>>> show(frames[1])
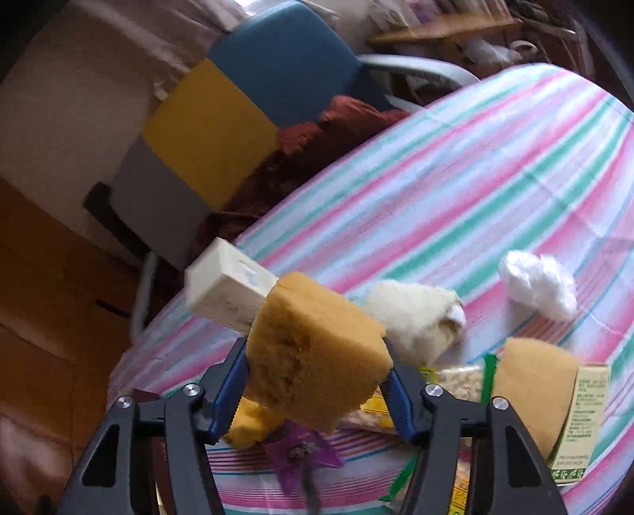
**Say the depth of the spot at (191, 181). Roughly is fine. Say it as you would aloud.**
Seventy-seven centimetres

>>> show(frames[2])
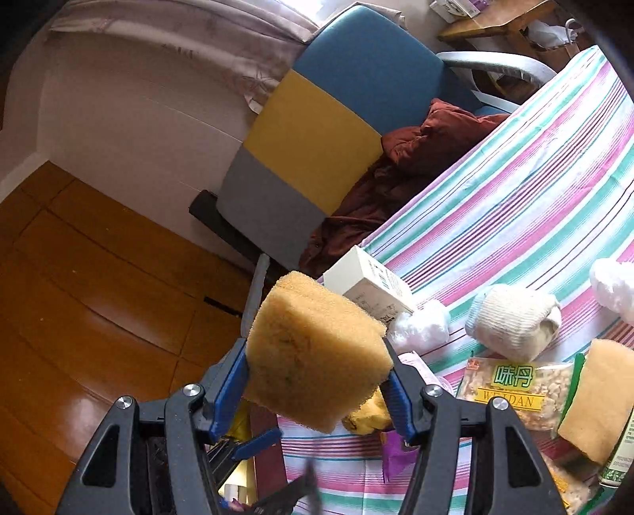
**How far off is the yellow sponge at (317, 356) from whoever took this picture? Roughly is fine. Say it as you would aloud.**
Nine centimetres

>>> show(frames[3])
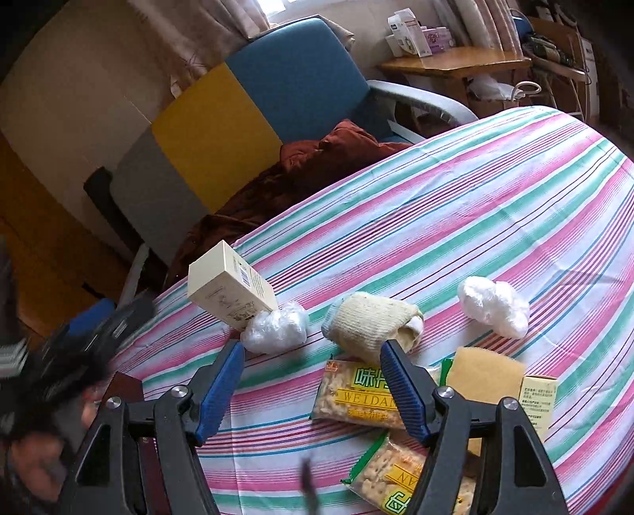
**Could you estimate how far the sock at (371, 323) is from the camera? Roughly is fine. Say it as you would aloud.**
Eighteen centimetres

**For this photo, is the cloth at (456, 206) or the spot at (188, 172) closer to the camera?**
The cloth at (456, 206)

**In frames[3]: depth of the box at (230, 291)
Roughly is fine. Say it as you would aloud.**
Twenty-three centimetres

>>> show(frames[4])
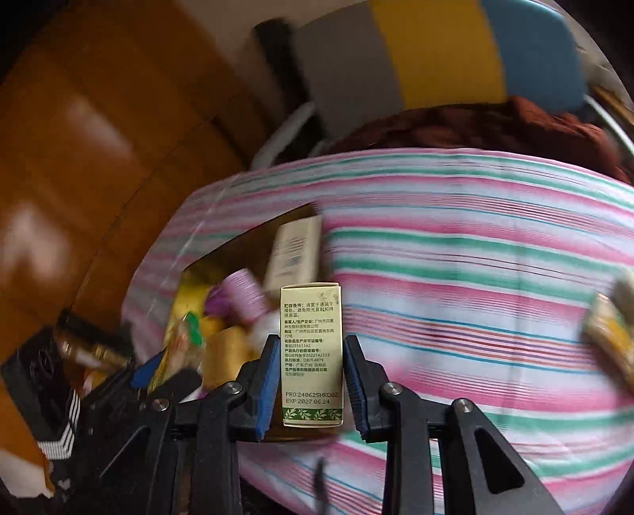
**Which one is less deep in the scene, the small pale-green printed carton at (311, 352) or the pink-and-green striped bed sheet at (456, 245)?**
The small pale-green printed carton

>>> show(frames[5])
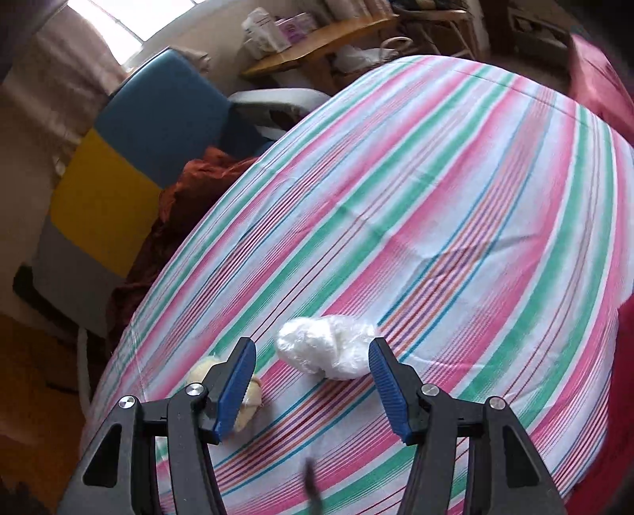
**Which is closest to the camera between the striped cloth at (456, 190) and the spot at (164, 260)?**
The striped cloth at (456, 190)

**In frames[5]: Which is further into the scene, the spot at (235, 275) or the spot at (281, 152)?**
The spot at (281, 152)

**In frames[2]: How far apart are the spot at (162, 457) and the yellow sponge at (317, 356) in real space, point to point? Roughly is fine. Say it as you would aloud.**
Twenty centimetres

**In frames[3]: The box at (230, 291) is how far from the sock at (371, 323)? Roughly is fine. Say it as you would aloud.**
Thirteen centimetres

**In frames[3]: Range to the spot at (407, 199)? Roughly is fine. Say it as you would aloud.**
Twenty-eight centimetres

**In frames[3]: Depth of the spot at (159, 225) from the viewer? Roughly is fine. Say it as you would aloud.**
Eighty-nine centimetres

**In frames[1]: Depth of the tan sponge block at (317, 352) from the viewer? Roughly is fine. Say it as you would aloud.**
Nine centimetres

